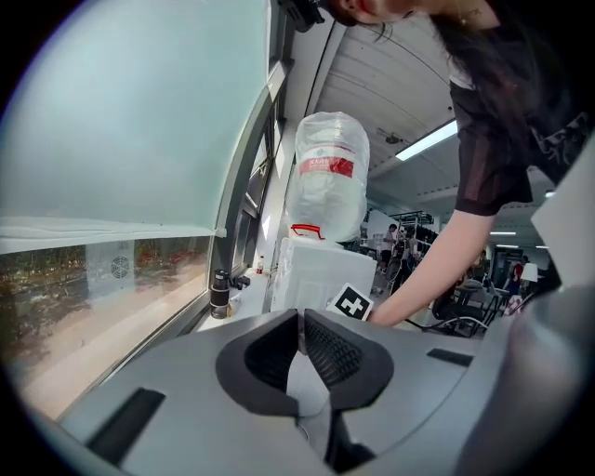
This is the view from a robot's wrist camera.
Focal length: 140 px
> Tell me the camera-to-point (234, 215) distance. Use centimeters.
78.5 cm.
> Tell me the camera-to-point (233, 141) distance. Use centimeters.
71.3 cm.
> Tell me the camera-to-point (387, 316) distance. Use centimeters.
22.2 cm.
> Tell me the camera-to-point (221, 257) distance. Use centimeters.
77.6 cm.
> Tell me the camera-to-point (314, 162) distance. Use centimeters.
41.1 cm.
